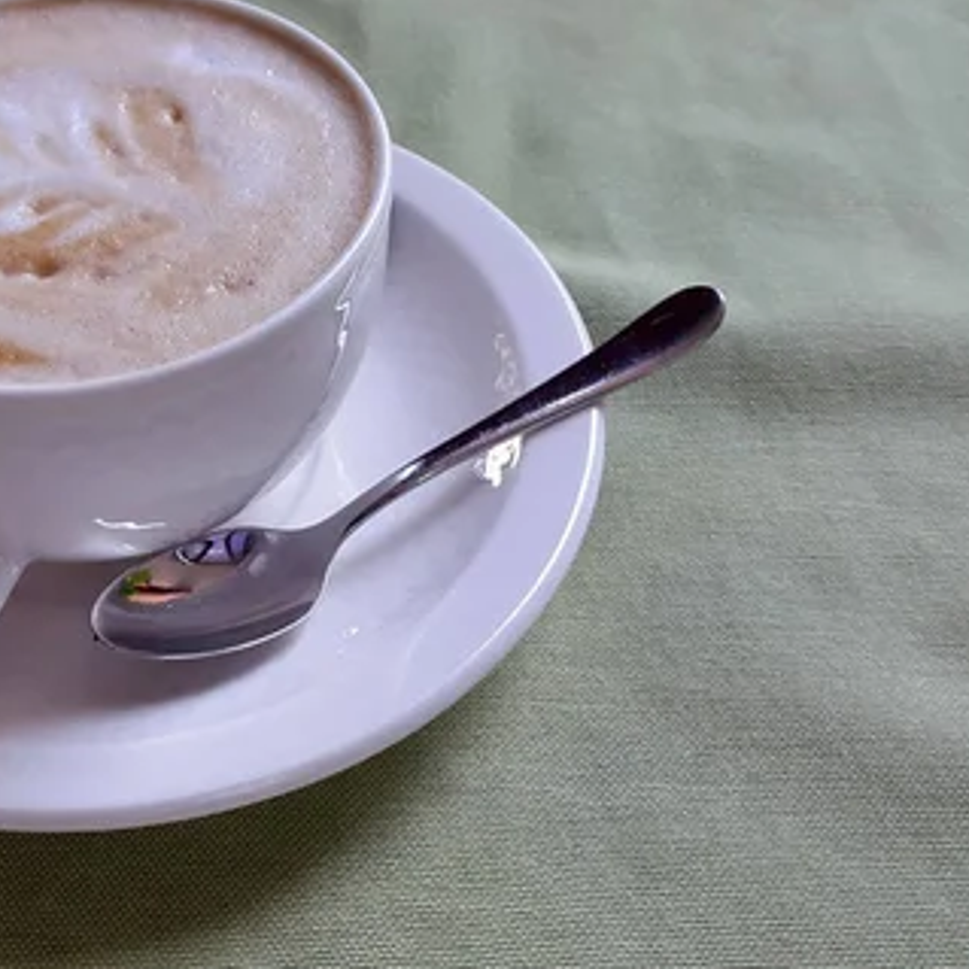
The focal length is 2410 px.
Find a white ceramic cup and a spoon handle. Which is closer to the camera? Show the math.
White ceramic cup: pixel (56, 432), depth ≈ 34.5 cm
Spoon handle: pixel (560, 393), depth ≈ 38.6 cm
Compare the depths: 34.5 < 38.6
Closer to the camera: white ceramic cup
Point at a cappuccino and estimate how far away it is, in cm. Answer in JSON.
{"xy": [62, 189], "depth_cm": 38.7}
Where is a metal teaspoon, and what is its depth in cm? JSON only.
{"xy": [299, 560], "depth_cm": 37.4}
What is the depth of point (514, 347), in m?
0.404
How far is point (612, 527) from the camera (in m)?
0.390
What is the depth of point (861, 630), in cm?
36.8
